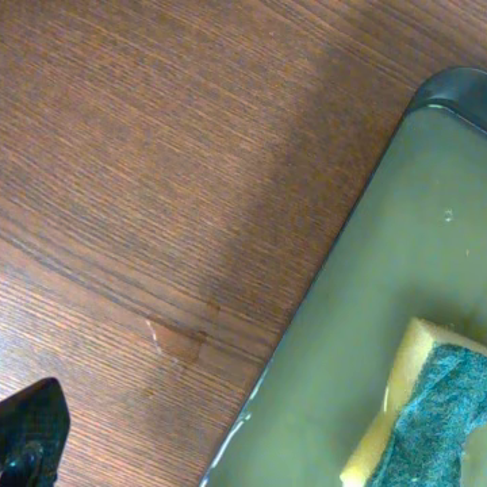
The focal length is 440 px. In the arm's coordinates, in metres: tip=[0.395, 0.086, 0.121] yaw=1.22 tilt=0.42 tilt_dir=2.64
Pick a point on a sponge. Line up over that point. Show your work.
Sponge: pixel (449, 372)
Where the gripper would land: (267, 299)
Gap right in the picture: about 0.084 m
Gap up in the picture: about -0.030 m
Picture right, in the arm's axes = (cos(yaw), sin(yaw)) = (cos(1.22), sin(1.22)) = (0.344, 0.939)
Picture up, in the arm's axes = (-sin(yaw), cos(yaw)) = (-0.939, 0.344)
Move = gap right * picture right + gap up * picture up = 0.084 * (0.344, 0.939) + (-0.030) * (-0.939, 0.344) = (0.057, 0.069) m
New position = tip + move = (0.395, 0.086) + (0.057, 0.069) = (0.452, 0.155) m
Length of the move = sqrt(0.057^2 + 0.069^2) = 0.089 m
Lined up already (within 0.02 m)? 0.089 >= 0.02, so no
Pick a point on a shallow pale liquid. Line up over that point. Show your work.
Shallow pale liquid: pixel (476, 249)
Where the gripper would land: (267, 299)
Gap right in the picture: about 0.109 m
Gap up in the picture: about 0.026 m
Picture right, in the arm's axes = (cos(yaw), sin(yaw)) = (cos(1.22), sin(1.22)) = (0.344, 0.939)
Picture up, in the arm's axes = (-sin(yaw), cos(yaw)) = (-0.939, 0.344)
Move = gap right * picture right + gap up * picture up = 0.109 * (0.344, 0.939) + 0.026 * (-0.939, 0.344) = (0.013, 0.111) m
New position = tip + move = (0.395, 0.086) + (0.013, 0.111) = (0.408, 0.197) m
Length of the move = sqrt(0.013^2 + 0.111^2) = 0.112 m
Lined up already (within 0.02 m)? 0.112 >= 0.02, so no
